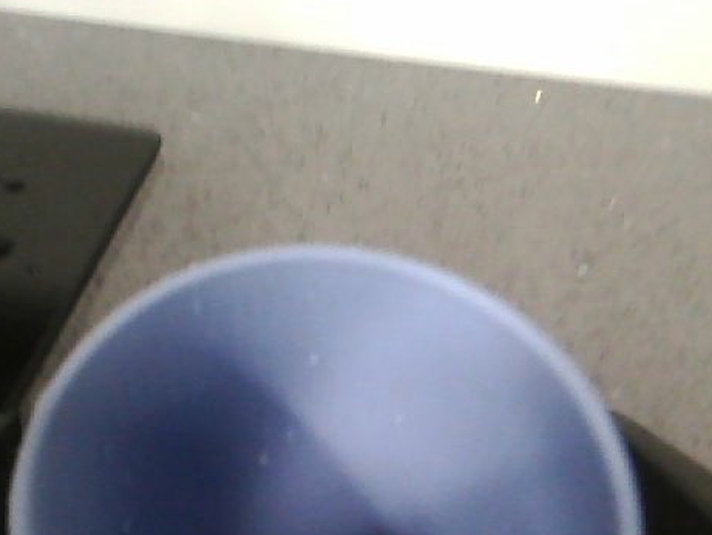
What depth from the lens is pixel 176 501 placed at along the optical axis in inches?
4.32

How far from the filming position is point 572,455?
0.316ft

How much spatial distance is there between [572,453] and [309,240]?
213 millimetres

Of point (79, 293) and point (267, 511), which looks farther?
point (79, 293)

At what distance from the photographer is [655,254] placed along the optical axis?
31.1 cm

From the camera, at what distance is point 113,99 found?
0.36 m

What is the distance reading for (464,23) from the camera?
410mm

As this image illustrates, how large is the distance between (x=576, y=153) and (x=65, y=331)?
23.9cm

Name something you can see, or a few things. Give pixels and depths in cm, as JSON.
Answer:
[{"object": "light blue cup", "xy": [328, 449], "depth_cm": 12.0}]

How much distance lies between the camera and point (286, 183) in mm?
328

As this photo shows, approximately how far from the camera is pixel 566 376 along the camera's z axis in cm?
9.6

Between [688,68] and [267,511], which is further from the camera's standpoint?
[688,68]

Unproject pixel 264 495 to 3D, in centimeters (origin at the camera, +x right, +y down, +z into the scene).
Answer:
(-1.5, 3.7, 12.3)

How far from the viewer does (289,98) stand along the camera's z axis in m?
0.37

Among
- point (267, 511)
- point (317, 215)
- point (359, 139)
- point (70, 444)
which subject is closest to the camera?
point (70, 444)

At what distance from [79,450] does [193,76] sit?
32.0cm

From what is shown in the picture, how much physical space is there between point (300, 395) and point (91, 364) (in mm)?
34

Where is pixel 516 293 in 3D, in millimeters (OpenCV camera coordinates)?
(60, 10, 288)
